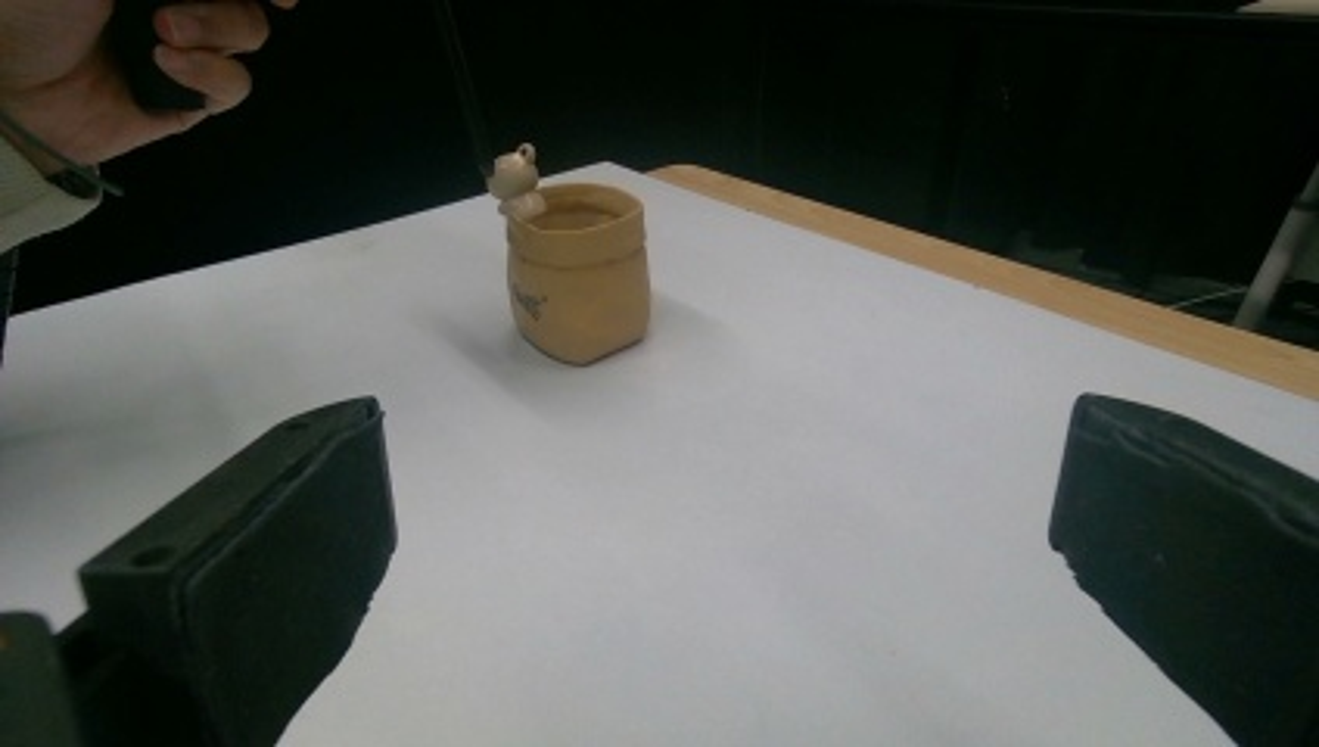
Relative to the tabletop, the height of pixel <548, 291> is 44 mm.
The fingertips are 131 mm off the tabletop.
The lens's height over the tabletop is 198 mm.
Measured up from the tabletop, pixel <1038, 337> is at 0 mm.
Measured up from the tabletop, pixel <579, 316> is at 30 mm.
